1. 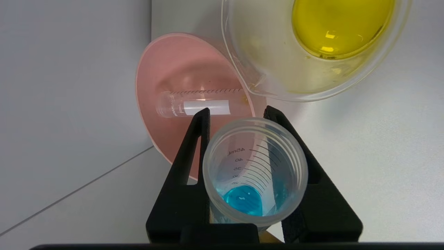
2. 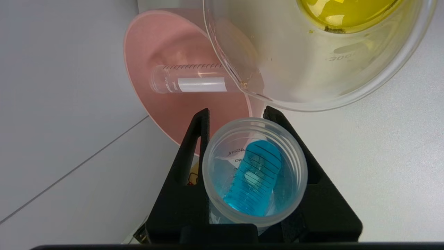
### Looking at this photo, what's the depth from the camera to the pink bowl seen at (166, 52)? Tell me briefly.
247 millimeters, roughly.

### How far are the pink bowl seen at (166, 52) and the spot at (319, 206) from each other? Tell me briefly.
Around 224 millimeters.

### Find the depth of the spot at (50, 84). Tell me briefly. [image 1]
That's 233 millimeters.

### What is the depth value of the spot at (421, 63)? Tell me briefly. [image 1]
It's roughly 167 millimeters from the lens.

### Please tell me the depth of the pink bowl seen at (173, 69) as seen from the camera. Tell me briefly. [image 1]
Roughly 255 millimeters.

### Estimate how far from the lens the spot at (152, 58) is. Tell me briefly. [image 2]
It's roughly 241 millimeters from the lens.

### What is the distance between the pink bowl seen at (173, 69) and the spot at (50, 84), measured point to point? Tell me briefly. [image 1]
I'd say 128 millimeters.

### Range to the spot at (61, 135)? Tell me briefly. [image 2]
285 millimeters or so.

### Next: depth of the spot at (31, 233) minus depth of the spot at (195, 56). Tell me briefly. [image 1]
It's 51 millimeters deeper.

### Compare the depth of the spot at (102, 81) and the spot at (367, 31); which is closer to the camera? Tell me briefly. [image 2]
The spot at (367, 31) is nearer the lens.

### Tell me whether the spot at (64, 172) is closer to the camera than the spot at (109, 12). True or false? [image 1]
false

